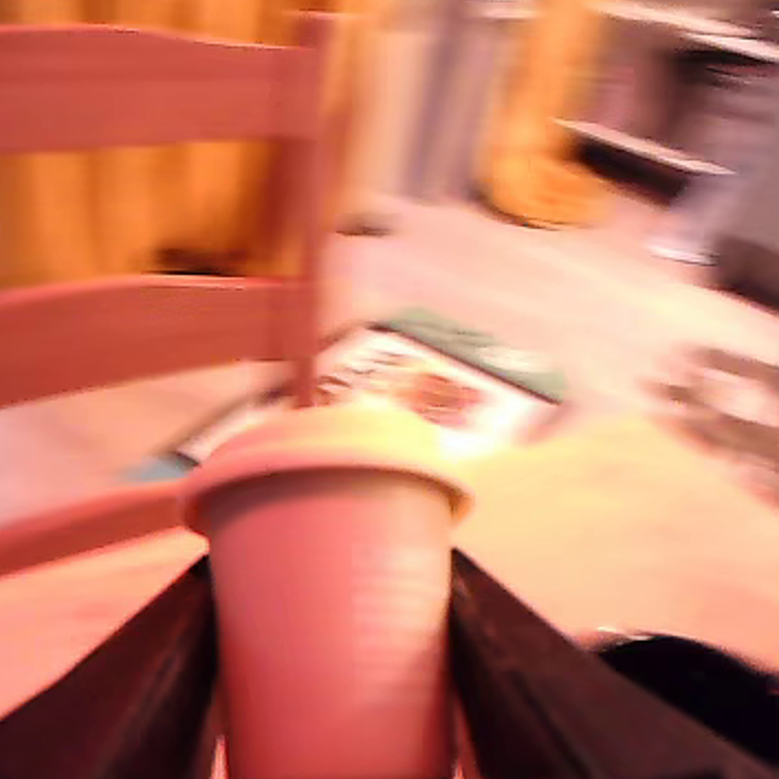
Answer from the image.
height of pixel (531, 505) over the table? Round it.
0 cm.
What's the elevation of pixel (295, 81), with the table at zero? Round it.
12 cm.
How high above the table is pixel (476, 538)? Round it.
0 cm.
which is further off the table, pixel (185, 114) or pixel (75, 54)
Pixel (75, 54).
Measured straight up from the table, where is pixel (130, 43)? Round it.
14 cm.
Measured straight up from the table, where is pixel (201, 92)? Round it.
12 cm.
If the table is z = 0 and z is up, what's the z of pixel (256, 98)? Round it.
11 cm.
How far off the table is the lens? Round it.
28 cm.
